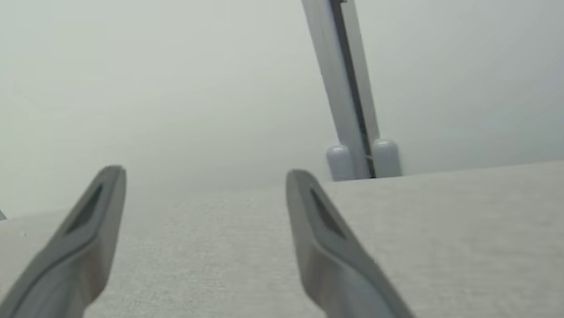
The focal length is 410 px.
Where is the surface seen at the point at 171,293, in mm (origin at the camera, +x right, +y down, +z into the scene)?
(-93, 113, 335)

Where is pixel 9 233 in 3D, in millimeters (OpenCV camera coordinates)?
(-384, 106, 523)

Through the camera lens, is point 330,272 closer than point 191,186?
Yes

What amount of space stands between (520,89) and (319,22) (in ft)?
0.917

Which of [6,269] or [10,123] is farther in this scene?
[10,123]

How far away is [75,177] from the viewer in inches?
34.63

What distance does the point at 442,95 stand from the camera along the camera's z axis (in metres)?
0.621

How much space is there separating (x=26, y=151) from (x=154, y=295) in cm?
73.1

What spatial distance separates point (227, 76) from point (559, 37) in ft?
1.438

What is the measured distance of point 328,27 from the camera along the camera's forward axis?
1.959 feet

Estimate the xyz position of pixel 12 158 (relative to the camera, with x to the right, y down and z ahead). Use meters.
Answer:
(-0.647, -0.003, 0.892)

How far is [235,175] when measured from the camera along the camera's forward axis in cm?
77.6

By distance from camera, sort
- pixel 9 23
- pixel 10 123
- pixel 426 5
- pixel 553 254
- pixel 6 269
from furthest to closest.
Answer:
pixel 10 123, pixel 9 23, pixel 426 5, pixel 6 269, pixel 553 254

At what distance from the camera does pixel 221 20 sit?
0.612 metres

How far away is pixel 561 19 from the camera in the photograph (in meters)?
0.538

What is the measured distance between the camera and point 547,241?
30.1 centimetres

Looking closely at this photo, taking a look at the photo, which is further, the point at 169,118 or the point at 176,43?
the point at 169,118

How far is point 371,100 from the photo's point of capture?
0.646 meters

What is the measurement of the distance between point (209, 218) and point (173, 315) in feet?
0.427

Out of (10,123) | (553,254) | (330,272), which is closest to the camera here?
(330,272)

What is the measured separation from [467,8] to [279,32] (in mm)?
239

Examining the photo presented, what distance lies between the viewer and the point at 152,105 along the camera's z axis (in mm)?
721

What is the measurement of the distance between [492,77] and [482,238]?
1.153 feet
